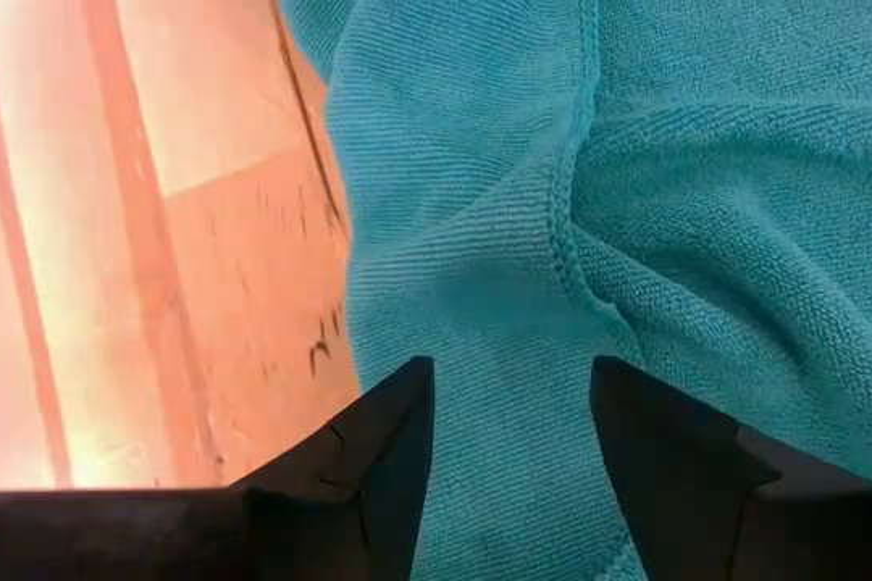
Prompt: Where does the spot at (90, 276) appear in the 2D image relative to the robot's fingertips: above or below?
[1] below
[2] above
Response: 2

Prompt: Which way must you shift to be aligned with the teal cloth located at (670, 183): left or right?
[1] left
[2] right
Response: 2

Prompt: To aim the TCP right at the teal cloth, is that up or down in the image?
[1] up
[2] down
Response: 1

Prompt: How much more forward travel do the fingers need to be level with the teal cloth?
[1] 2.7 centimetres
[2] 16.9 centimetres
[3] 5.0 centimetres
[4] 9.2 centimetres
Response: 1

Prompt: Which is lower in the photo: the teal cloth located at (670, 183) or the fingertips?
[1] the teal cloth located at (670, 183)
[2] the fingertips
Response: 2

